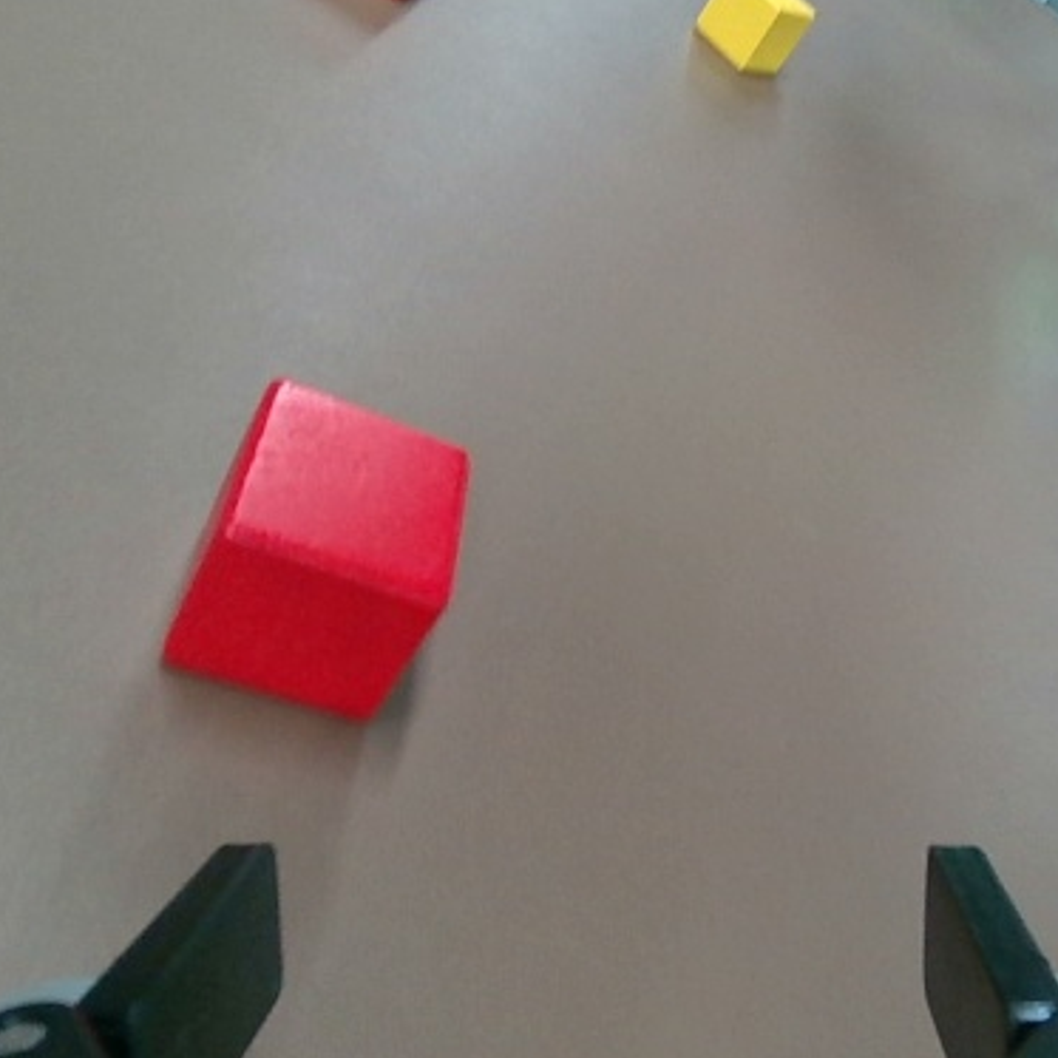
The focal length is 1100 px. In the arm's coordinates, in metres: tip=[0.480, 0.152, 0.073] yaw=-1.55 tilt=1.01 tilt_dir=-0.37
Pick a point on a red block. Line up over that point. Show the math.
Red block: at (327, 565)
Spot straight below the gripper: (404, 1046)
Gap right in the image ≈ -0.046 m
Gap up in the image ≈ 0.072 m
Image right, in the arm's axes = (cos(yaw), sin(yaw)) = (cos(-1.55), sin(-1.55)) = (0.021, -1.000)
Image up, in the arm's axes = (-sin(yaw), cos(yaw)) = (1.000, 0.021)
Move = gap right × image right + gap up × image up = -0.046 × (0.021, -1.000) + 0.072 × (1.000, 0.021) = (0.071, 0.048) m
Goal = tip + move = (0.480, 0.152) + (0.071, 0.048) = (0.551, 0.200) m
Distance to move = √(0.071² + 0.048²) = 0.086 m
Lined up to begin with (within 0.02 m)? 0.086 ≥ 0.02, so no
